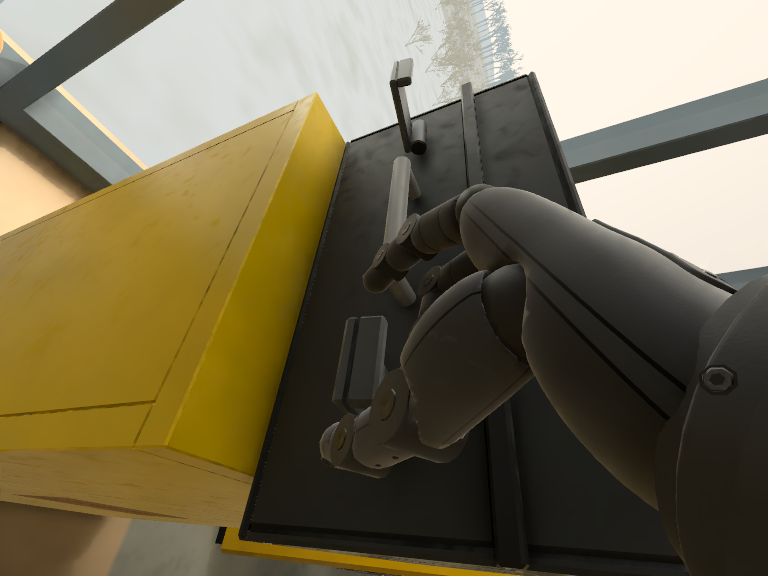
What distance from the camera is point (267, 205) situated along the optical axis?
357 millimetres

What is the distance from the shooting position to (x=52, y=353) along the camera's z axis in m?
0.360

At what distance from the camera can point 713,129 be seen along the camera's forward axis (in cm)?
101.7

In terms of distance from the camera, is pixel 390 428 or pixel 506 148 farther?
pixel 506 148

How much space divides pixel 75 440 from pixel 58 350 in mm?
145

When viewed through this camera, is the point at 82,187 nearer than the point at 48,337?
No

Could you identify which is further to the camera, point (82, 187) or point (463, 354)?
point (82, 187)

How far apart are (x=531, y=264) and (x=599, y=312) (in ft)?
0.071

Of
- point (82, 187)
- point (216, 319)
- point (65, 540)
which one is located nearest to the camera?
point (216, 319)

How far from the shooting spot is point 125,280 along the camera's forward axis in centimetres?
39.0

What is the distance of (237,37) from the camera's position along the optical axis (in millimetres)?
2918

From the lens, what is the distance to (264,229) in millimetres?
344

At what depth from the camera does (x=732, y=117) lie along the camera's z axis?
101.2 centimetres

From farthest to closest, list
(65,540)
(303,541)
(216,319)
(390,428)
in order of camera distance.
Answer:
(65,540), (216,319), (303,541), (390,428)

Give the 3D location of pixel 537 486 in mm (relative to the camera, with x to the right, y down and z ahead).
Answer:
(84, 109, 200)

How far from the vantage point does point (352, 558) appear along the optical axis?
1335mm

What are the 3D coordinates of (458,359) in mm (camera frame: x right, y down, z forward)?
(18, 17, 87)

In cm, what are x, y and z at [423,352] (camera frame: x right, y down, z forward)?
(1.0, 1.7, 9.4)

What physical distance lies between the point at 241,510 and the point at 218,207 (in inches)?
17.52

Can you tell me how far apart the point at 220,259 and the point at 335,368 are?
0.145 m

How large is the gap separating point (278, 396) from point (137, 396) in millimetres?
102

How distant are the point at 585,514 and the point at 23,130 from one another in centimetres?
179.2

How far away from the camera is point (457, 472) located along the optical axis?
220 mm
